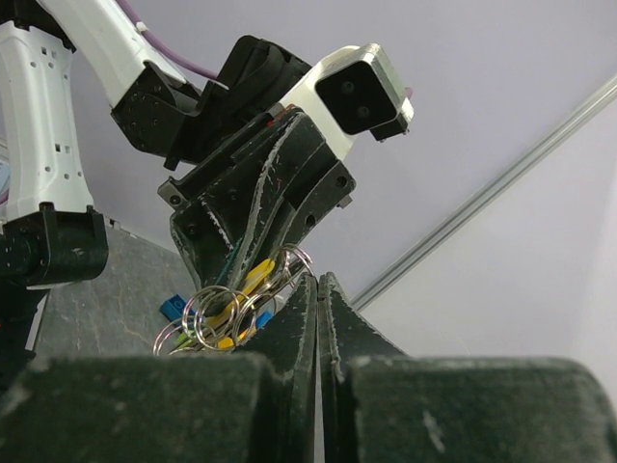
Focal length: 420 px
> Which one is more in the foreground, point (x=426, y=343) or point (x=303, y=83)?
point (x=303, y=83)
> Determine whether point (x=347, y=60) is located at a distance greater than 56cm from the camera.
no
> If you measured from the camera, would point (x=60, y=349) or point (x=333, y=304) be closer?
point (x=333, y=304)
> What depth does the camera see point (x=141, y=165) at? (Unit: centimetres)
73.3
